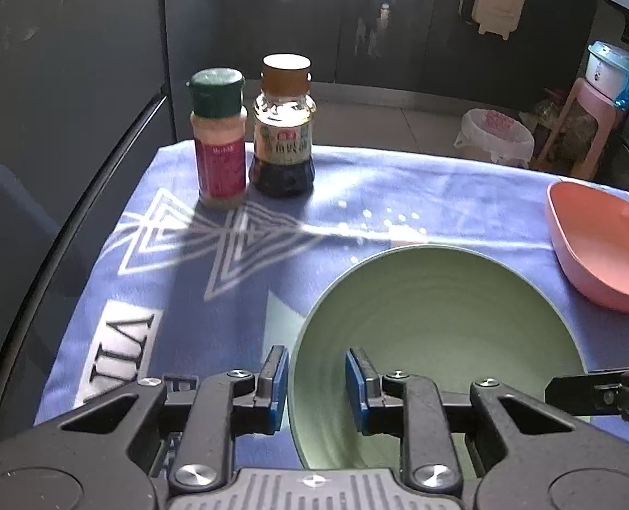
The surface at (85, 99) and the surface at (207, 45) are 66.2 centimetres apart.
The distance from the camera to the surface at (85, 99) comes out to 42.2 centimetres.
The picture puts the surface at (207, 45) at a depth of 97.1 centimetres.
